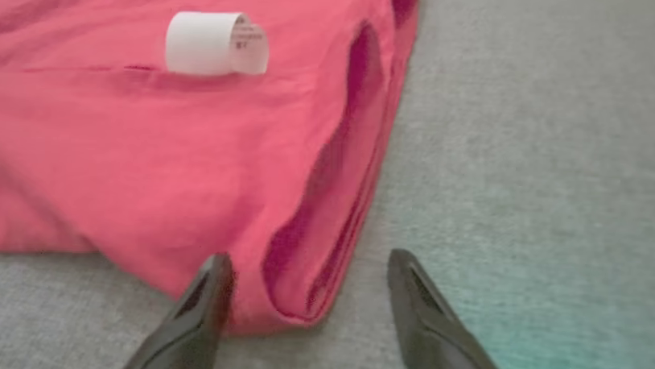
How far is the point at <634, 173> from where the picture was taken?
Around 0.119 meters
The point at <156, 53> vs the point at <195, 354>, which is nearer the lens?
The point at <195, 354>
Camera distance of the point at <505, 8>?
Around 0.209 meters
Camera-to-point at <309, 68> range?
Around 0.159 meters
